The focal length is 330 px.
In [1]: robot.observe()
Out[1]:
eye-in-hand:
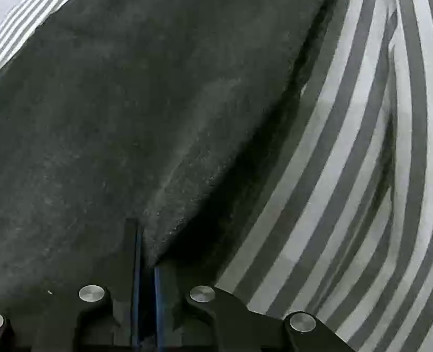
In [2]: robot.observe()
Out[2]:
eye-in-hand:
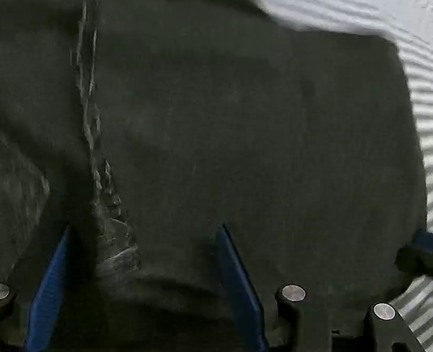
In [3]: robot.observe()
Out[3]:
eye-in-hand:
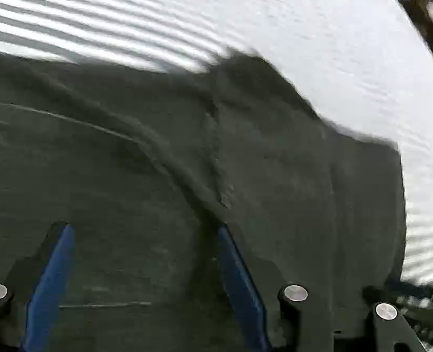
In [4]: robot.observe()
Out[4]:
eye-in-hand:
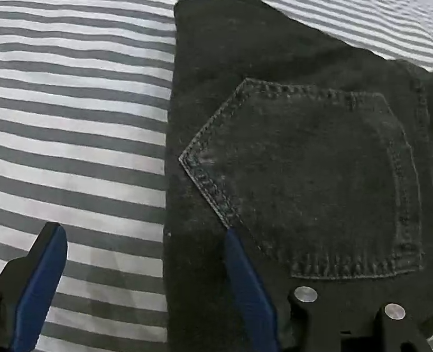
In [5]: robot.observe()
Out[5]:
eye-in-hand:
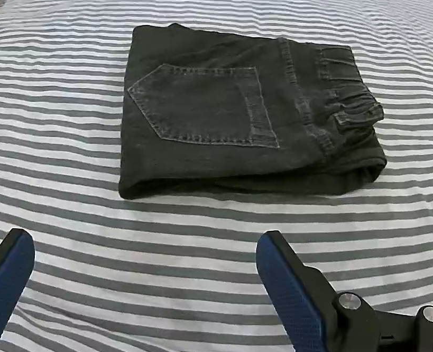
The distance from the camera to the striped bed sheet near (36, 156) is 11.1 inches.
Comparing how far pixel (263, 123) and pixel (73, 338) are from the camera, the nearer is pixel (73, 338).
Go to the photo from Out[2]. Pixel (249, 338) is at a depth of 3.1 inches.
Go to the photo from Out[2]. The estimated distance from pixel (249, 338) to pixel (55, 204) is 3.3 inches.
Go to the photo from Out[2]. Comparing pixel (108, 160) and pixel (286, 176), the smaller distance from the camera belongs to pixel (108, 160).
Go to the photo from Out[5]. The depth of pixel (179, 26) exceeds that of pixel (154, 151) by 4.7 inches.
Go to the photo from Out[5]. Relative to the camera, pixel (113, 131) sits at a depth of 12.2 inches.
